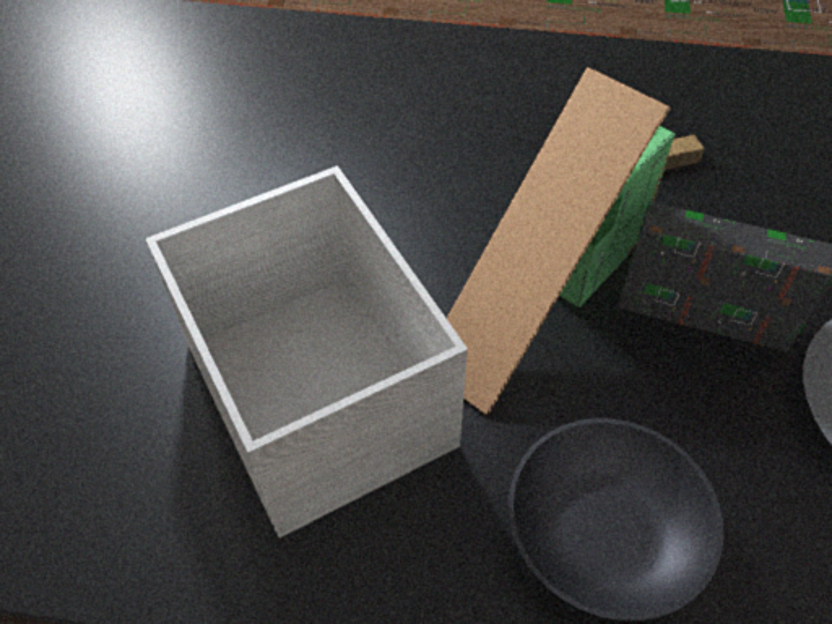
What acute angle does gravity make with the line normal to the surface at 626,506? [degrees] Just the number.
0
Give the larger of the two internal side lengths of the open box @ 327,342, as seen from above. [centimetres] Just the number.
15.5
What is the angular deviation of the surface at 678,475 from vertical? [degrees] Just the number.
35
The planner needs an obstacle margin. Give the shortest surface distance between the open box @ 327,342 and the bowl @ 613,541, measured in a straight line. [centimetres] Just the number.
4.3
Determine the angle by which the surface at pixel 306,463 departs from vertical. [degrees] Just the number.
0
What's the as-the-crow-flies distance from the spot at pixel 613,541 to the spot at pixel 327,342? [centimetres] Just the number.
23.4
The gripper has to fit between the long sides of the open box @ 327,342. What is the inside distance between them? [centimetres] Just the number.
12.0
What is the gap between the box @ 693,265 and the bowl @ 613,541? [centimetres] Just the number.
11.1
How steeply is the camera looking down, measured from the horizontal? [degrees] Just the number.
53
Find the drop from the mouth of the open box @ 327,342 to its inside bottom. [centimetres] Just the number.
10.9
